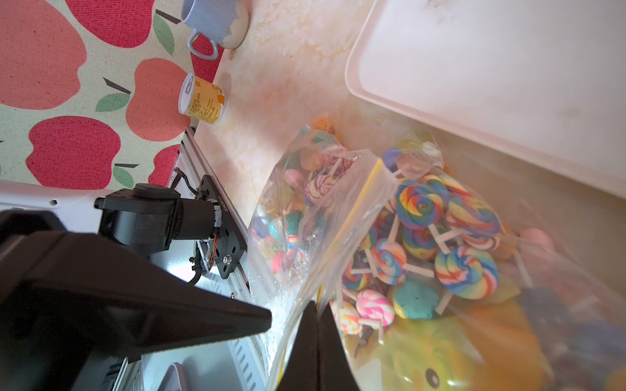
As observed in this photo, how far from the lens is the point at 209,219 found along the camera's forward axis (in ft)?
1.144

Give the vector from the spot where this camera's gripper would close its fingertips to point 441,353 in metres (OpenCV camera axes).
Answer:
(0.064, 0.027, 0.016)

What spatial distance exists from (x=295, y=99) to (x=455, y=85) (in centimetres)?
18.7

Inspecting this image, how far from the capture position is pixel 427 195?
13.0 cm

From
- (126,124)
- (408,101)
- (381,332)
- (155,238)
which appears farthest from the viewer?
(126,124)

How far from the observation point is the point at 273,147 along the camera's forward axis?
1.028 feet

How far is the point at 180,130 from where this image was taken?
571 millimetres

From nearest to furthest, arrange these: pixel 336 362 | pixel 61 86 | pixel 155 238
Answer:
pixel 336 362, pixel 155 238, pixel 61 86

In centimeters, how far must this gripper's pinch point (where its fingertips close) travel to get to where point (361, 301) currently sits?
6.1

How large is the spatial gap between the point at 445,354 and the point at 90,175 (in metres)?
0.721

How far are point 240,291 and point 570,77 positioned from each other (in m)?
0.371

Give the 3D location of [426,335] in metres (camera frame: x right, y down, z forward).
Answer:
(0.061, 0.073, 0.118)

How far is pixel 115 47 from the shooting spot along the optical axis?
0.429m

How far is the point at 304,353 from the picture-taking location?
66 mm

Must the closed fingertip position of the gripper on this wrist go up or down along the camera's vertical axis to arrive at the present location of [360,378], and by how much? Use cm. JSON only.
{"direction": "down", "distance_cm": 6.1}

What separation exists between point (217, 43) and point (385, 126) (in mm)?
394

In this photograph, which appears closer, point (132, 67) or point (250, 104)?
point (250, 104)

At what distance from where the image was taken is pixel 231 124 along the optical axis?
40.6 centimetres

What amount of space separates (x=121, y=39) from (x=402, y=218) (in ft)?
1.958

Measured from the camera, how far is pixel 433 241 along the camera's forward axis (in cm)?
12.3

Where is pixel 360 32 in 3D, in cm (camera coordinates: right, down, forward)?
(5.1, -16.0, 23.9)

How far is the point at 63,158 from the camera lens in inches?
18.47

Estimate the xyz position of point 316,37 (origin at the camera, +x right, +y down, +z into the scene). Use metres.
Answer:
(0.003, -0.183, 0.285)

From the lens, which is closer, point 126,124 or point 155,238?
point 155,238

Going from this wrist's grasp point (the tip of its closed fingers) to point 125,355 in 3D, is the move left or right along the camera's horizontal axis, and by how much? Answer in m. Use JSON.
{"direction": "left", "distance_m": 0.078}

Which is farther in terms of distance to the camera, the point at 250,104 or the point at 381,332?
the point at 250,104

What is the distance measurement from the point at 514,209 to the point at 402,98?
11.5 cm
